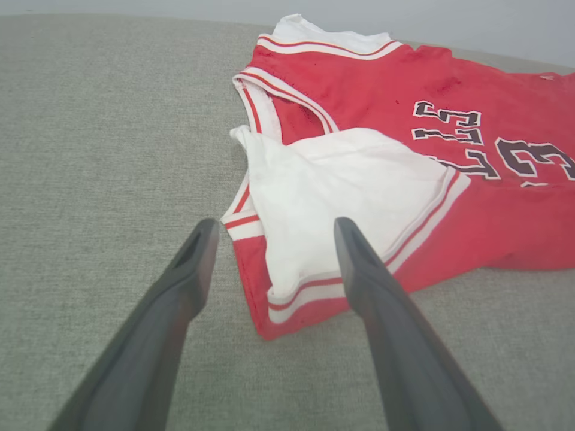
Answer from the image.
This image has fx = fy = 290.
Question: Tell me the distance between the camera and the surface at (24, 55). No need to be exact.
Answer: About 258 millimetres

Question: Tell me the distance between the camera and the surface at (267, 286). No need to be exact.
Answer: About 156 millimetres

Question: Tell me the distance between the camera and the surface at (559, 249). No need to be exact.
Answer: About 199 millimetres

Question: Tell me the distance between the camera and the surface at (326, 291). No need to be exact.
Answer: About 147 millimetres

